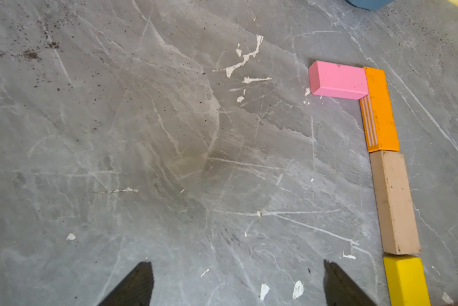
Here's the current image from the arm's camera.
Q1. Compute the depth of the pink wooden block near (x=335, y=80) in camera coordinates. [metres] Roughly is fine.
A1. Roughly 0.22 m from the viewpoint.

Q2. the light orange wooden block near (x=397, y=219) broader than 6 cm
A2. No.

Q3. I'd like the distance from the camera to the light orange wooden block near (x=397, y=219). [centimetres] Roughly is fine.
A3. About 20 cm.

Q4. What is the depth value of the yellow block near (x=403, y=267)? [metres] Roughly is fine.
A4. Close to 0.19 m.

